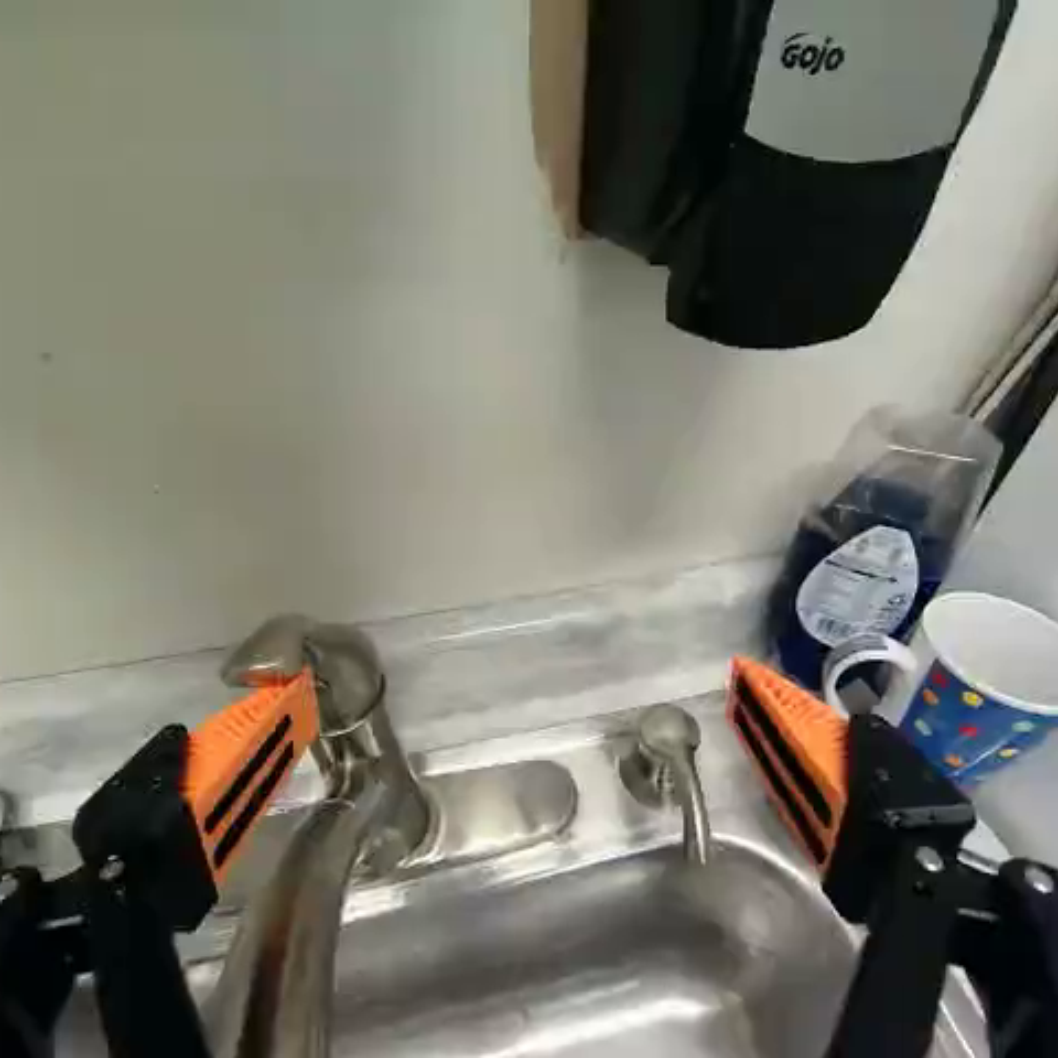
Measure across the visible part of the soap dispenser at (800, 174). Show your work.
Physical span ~ 13.2 cm
Edges: (583, 174), (944, 174)
Span in the image = 944 - 583 = 361 px
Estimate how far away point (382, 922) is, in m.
0.335
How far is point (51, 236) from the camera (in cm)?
20.3
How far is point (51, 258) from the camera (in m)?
0.208
